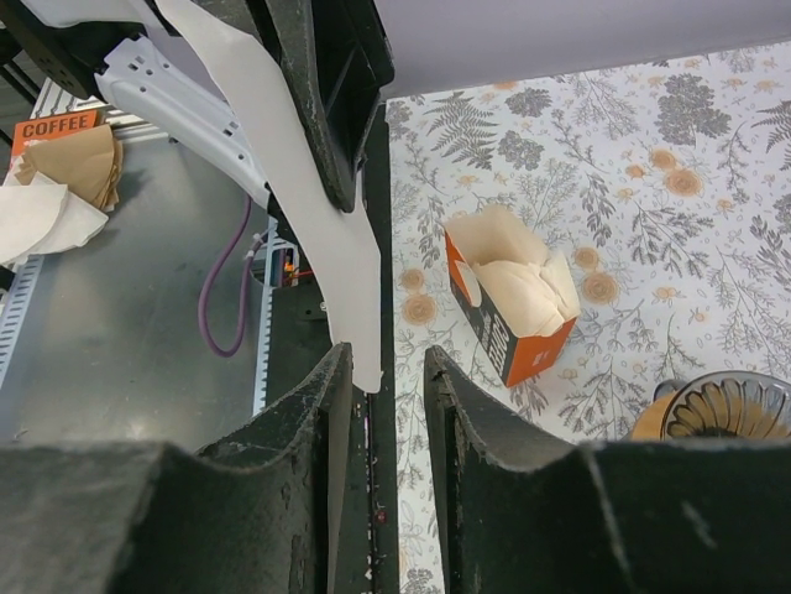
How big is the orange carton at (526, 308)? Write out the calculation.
Real size: about 15.5 cm
Endpoints: (476, 216), (554, 359)
Apparent size = sqrt((554 - 476)^2 + (359 - 216)^2) = 163 px
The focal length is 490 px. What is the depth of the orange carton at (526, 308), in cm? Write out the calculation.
Distance from the camera = focal length * real size / apparent size = 490 * 15.5 / 163 = 46.6 cm
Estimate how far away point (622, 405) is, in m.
0.476
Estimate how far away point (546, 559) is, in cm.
4.4
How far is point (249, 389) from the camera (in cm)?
54.3
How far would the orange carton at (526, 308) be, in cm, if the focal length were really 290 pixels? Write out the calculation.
Distance from the camera = focal length * real size / apparent size = 290 * 15.5 / 163 = 27.6 cm
